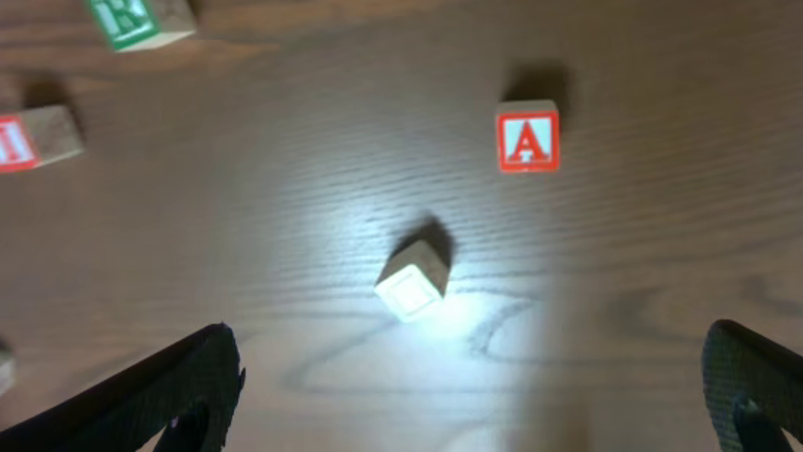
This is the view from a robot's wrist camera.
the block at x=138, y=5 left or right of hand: left
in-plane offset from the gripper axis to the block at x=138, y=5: left by 15.9 centimeters and up by 5.5 centimeters
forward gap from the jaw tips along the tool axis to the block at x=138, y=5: 17.3 centimeters
